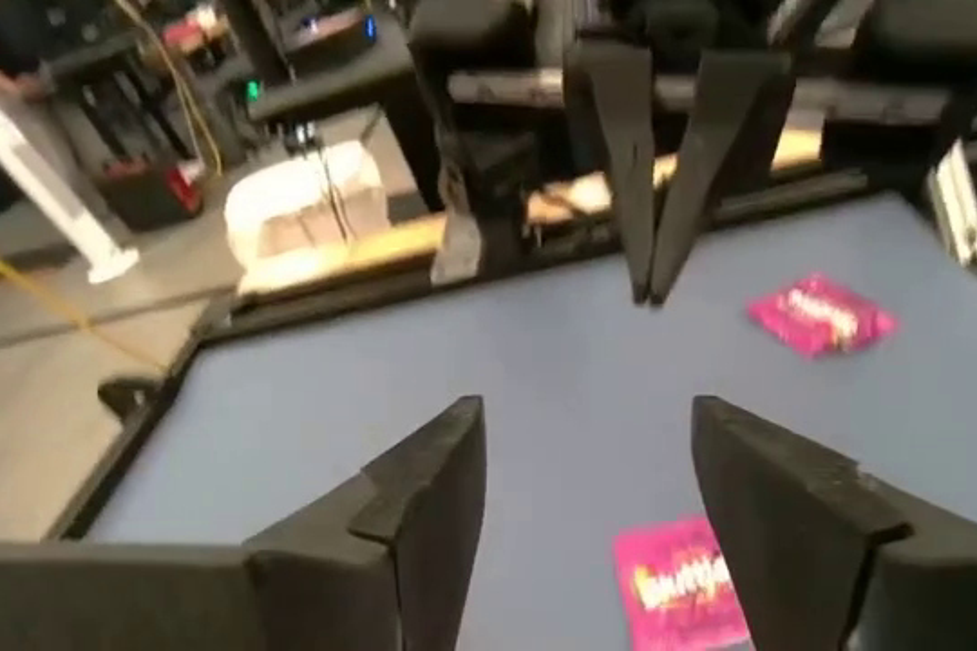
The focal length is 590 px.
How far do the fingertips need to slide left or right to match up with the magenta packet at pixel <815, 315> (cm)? Around 19.6 centimeters right.
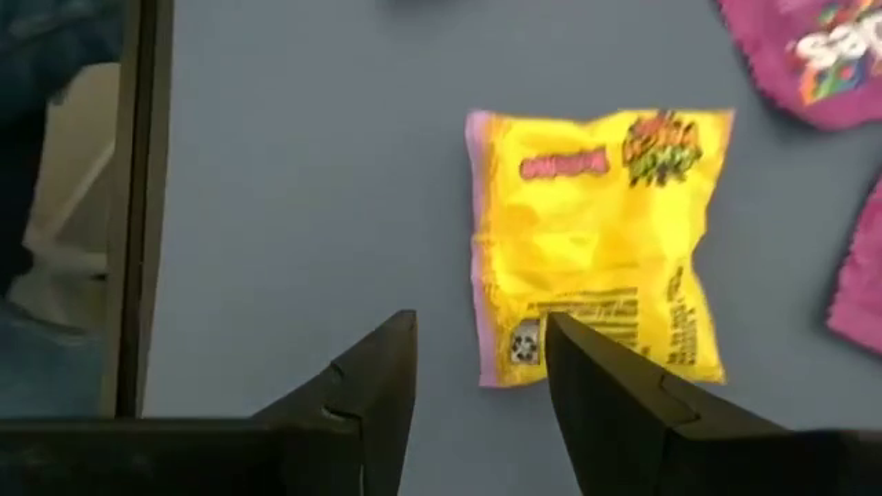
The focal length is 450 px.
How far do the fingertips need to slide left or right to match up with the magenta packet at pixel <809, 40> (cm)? Around 10.0 centimeters right.
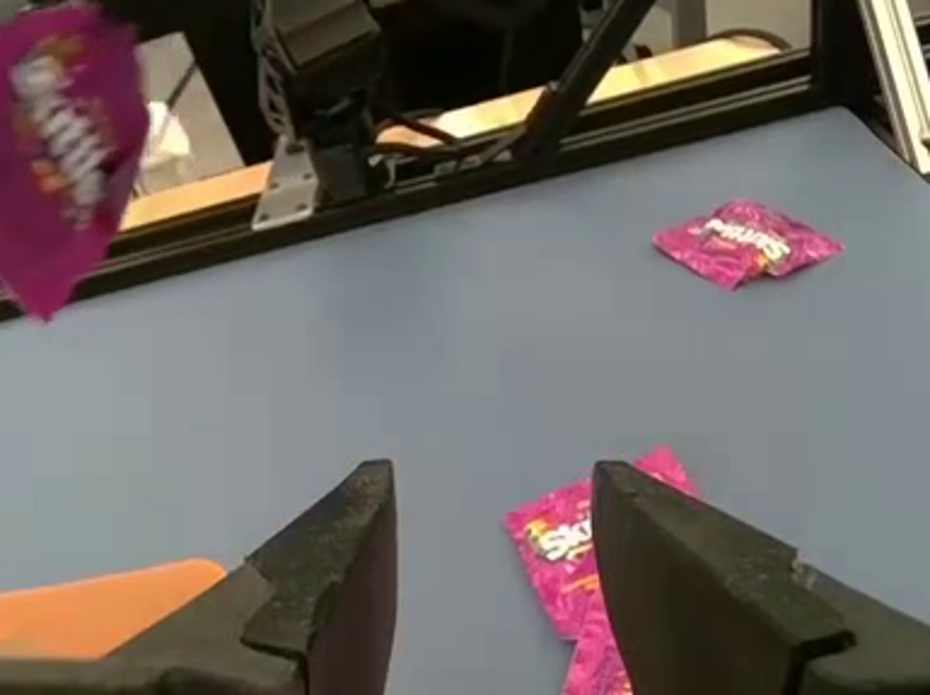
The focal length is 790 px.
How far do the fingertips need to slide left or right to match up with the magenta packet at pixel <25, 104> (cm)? Around 11.2 centimeters left.
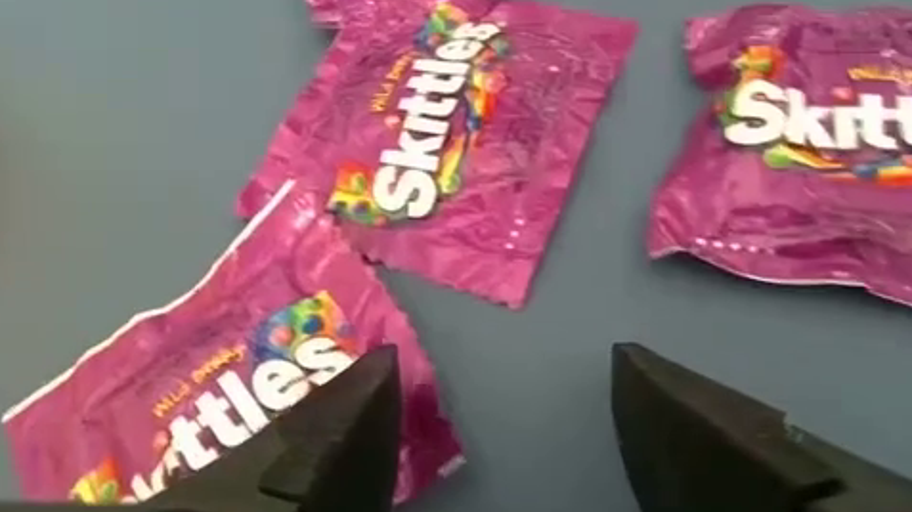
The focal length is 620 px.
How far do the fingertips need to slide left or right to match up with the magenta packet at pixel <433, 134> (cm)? Around 1.4 centimeters left.
